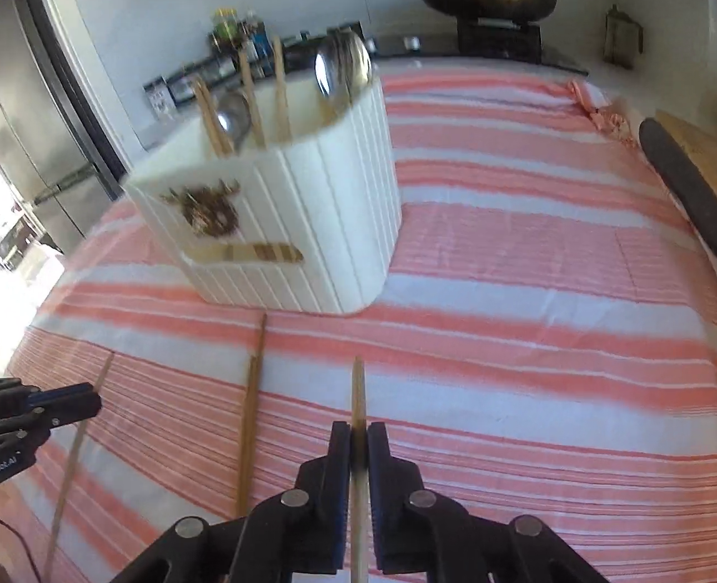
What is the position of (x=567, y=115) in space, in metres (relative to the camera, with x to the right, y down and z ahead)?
(0.309, -0.277, 0.393)

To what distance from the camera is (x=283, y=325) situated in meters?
0.23

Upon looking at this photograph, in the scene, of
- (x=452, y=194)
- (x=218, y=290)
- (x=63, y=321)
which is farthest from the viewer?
(x=63, y=321)

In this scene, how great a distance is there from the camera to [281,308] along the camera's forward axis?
0.782ft

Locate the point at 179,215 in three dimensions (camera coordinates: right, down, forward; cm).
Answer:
(-10.8, -4.9, 18.6)

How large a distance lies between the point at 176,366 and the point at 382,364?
159 millimetres

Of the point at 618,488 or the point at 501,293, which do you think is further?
the point at 501,293

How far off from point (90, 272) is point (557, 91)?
0.72 m

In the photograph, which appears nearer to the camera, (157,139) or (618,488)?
(618,488)

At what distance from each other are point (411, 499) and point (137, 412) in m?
0.24

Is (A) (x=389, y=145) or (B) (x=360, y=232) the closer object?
(B) (x=360, y=232)

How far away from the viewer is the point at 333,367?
206mm

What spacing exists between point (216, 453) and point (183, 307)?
0.14m

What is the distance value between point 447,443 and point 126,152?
0.93 m

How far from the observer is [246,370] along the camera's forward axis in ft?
0.71

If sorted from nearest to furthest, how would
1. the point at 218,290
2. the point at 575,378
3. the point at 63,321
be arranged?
the point at 575,378 → the point at 218,290 → the point at 63,321

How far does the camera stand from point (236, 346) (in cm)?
23.2

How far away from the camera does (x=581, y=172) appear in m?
0.30

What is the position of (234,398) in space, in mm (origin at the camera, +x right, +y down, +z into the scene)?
(-81, 68, 204)

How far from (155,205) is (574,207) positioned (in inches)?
13.03

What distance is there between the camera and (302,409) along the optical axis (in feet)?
0.63

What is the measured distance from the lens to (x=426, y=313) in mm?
219

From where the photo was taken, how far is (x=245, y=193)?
0.16 meters
